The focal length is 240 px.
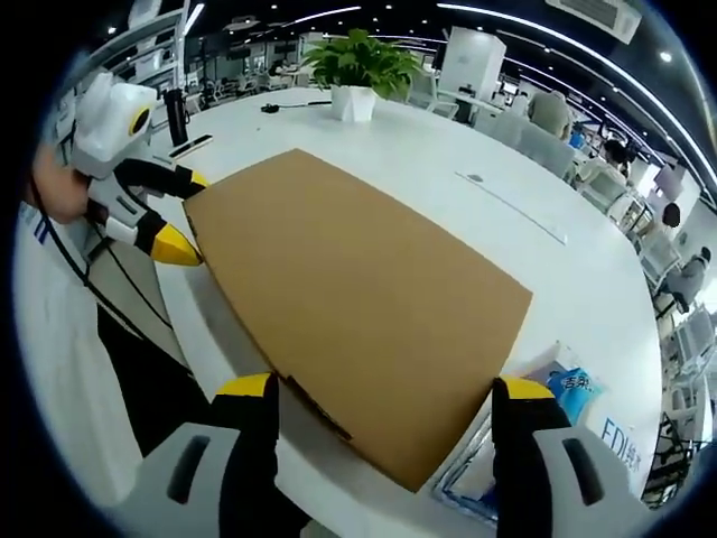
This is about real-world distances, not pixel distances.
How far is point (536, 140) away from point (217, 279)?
1.343 metres

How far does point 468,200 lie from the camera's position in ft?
1.330

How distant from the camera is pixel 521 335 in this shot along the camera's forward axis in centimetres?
23.4

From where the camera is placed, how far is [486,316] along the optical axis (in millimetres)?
126

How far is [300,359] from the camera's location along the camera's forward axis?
0.099 metres

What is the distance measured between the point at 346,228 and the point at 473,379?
0.120 metres

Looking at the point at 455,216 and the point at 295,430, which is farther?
the point at 455,216

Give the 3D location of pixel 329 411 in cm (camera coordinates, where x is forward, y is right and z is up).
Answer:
(8.6, -1.9, -5.8)

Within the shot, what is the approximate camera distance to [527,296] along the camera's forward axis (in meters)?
0.141

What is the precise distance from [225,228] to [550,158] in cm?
130.9

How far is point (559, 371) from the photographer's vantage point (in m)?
0.147

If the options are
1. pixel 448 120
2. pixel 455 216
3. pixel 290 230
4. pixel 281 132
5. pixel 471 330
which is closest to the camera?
pixel 471 330

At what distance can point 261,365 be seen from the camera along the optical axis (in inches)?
7.17

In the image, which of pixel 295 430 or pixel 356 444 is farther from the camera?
pixel 295 430

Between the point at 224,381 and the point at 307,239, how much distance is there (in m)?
0.151

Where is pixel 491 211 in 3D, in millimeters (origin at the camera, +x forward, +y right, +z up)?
(394, 217, 117)

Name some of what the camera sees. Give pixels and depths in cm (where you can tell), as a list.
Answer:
- blue packet (574, 392)
- box (359, 303): 12.2 cm

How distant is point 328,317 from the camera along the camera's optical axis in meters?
0.115
